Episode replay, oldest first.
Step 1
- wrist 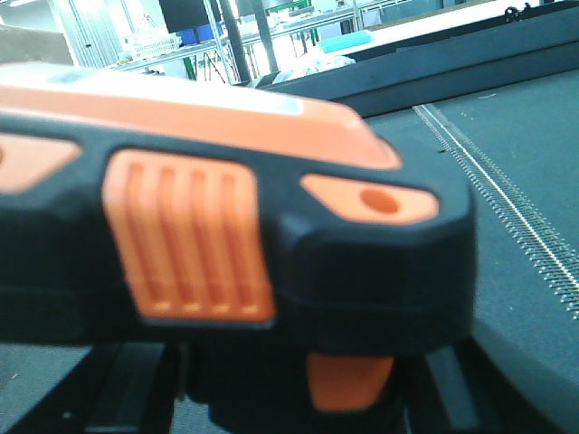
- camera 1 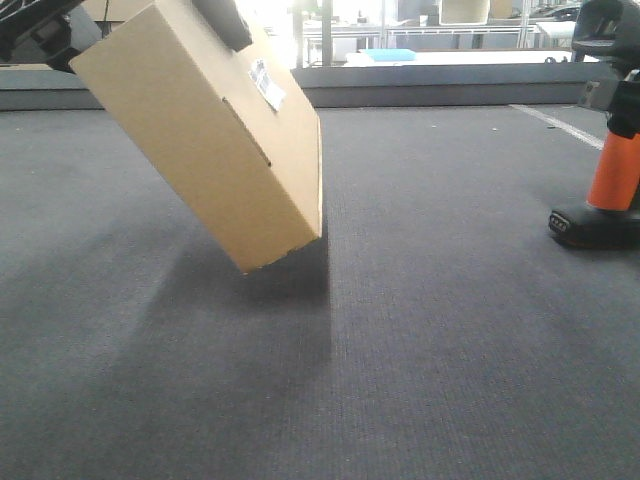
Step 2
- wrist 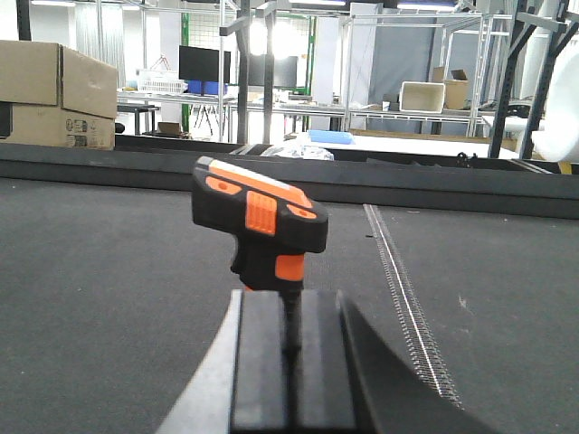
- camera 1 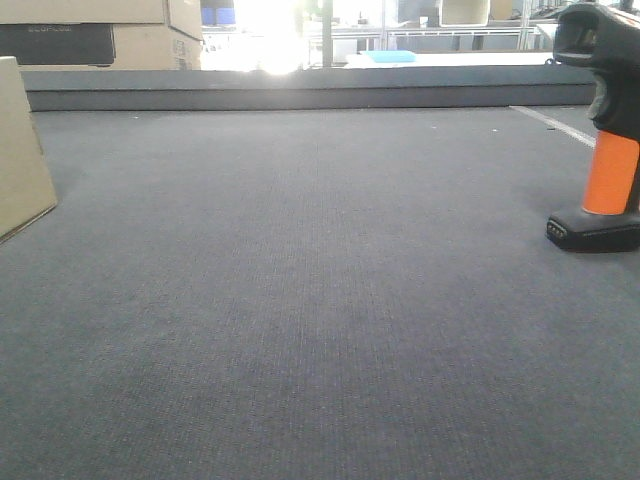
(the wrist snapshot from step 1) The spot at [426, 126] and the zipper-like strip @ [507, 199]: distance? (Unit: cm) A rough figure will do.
about 25 cm
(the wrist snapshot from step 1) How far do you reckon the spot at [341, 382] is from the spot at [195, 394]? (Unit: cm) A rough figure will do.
about 3 cm
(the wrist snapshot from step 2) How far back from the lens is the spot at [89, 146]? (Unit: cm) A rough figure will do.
about 111 cm
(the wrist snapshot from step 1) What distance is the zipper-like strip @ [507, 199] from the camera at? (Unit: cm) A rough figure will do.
about 38 cm
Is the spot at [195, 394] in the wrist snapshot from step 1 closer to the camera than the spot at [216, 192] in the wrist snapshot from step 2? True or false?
true
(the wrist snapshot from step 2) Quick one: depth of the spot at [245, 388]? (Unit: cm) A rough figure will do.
about 8 cm
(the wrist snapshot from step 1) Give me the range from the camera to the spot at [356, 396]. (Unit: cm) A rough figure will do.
about 9 cm
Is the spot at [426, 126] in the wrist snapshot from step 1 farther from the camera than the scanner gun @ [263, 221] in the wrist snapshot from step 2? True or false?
true
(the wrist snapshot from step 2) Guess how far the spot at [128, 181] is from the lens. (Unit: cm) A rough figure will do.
about 97 cm
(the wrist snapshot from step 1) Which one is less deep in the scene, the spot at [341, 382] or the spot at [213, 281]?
the spot at [213, 281]
